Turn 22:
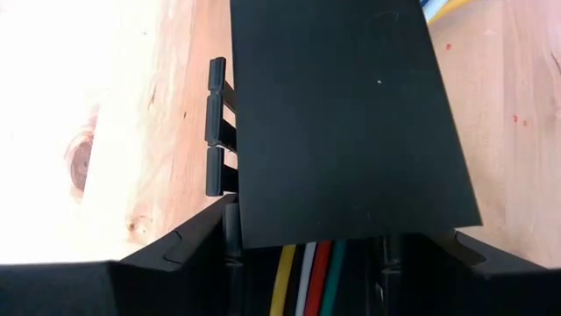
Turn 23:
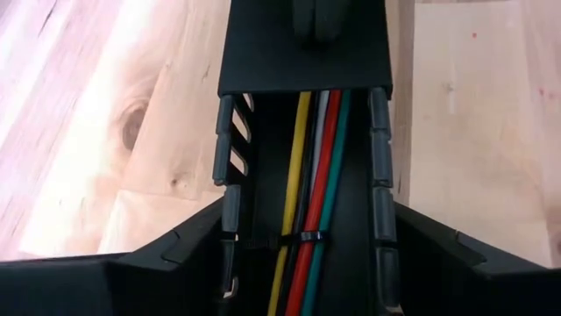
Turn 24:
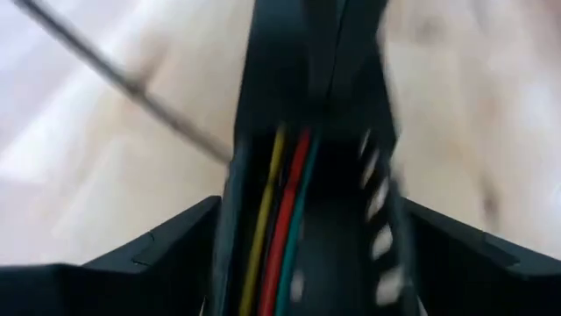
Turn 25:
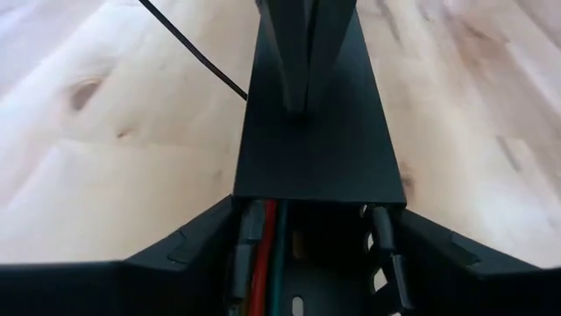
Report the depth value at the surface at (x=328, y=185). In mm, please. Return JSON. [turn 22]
{"result_mm": 70}
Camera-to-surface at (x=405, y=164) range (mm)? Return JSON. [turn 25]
{"result_mm": 154}
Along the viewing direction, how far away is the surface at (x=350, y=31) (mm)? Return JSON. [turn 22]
{"result_mm": 77}
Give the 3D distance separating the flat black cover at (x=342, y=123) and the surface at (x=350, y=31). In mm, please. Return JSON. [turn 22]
{"result_mm": 26}
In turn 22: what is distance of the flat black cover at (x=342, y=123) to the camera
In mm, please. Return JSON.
{"result_mm": 73}
